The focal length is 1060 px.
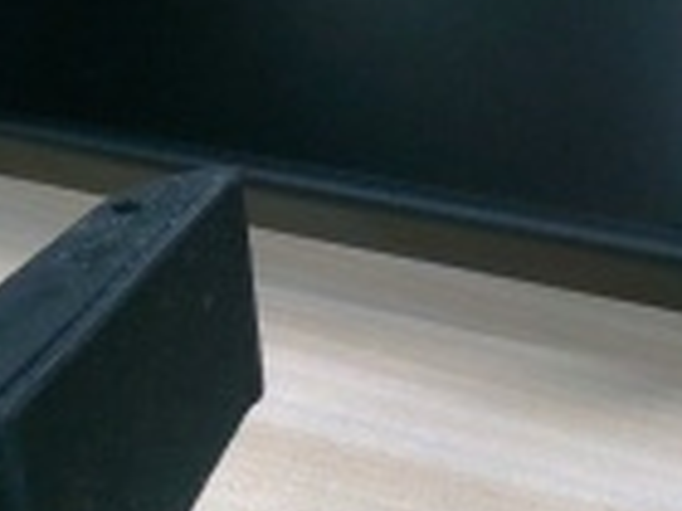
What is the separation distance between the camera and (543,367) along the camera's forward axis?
0.686ft

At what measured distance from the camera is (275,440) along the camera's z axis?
20.4 centimetres

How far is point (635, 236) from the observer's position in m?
0.202

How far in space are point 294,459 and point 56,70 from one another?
17.1 cm

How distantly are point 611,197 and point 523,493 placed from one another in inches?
3.46

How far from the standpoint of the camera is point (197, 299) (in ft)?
0.282

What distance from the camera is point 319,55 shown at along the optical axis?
0.319m

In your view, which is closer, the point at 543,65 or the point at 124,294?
the point at 124,294

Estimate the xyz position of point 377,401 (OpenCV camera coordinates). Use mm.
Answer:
(8, 28, 208)

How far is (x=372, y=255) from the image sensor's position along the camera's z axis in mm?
245

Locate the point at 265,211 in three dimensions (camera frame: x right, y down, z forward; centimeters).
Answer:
(-1.6, -1.0, 25.1)

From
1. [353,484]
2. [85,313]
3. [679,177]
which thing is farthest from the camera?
[679,177]

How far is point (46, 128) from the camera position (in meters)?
0.275

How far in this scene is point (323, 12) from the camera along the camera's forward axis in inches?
13.55

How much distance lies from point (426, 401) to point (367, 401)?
11 millimetres

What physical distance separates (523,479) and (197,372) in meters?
0.114

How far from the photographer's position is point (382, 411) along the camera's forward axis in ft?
0.676

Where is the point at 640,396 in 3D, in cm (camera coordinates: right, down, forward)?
(5.7, 2.7, 19.9)

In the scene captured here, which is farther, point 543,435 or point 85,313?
point 543,435

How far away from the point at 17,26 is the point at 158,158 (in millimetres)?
114

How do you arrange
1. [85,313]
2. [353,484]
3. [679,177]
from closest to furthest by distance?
1. [85,313]
2. [353,484]
3. [679,177]

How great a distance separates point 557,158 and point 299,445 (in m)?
0.102

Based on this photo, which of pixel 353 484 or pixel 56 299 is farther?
pixel 353 484
